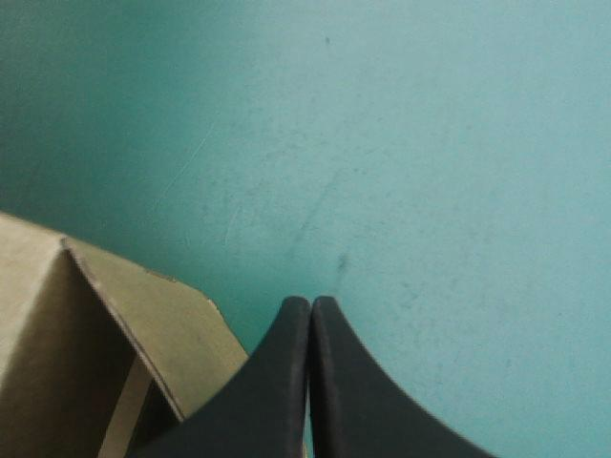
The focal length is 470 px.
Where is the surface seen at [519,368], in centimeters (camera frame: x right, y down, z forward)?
(12.6, 9.5, 27.9)

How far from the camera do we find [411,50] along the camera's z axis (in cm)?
30.8

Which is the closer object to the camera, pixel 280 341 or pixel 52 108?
pixel 280 341

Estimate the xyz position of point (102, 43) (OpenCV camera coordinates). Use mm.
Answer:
(-127, -103, 299)

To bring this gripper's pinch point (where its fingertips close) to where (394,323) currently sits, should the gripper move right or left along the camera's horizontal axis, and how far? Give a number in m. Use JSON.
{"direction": "right", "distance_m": 0.052}

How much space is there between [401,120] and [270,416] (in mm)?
255

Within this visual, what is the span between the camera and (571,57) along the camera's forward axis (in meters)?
0.312

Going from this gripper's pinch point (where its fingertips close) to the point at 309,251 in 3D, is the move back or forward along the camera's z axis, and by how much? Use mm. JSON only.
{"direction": "forward", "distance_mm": 162}

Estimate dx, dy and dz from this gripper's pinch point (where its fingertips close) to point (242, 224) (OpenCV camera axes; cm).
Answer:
(-3.9, -2.1, 16.3)

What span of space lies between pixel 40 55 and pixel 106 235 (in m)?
0.121

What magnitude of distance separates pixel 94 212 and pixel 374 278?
0.171m

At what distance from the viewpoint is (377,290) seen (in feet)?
0.926

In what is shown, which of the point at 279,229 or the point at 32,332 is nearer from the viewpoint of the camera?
the point at 32,332

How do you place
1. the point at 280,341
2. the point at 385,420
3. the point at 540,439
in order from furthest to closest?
the point at 540,439 → the point at 280,341 → the point at 385,420

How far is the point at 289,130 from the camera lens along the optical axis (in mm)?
295

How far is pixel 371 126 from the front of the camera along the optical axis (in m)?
0.298

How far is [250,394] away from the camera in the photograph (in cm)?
7.6

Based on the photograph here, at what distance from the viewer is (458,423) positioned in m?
0.273

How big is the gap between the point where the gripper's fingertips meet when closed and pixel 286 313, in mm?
18

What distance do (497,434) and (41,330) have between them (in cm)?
25.8

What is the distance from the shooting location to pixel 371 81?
30.3 cm

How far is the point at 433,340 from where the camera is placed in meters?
0.279

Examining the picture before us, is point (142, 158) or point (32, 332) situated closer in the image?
point (32, 332)

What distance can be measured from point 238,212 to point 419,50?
157mm

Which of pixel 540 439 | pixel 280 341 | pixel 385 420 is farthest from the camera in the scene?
pixel 540 439

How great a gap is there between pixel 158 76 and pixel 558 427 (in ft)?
1.044

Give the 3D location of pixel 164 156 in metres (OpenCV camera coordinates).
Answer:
(-0.085, -0.031, 0.289)
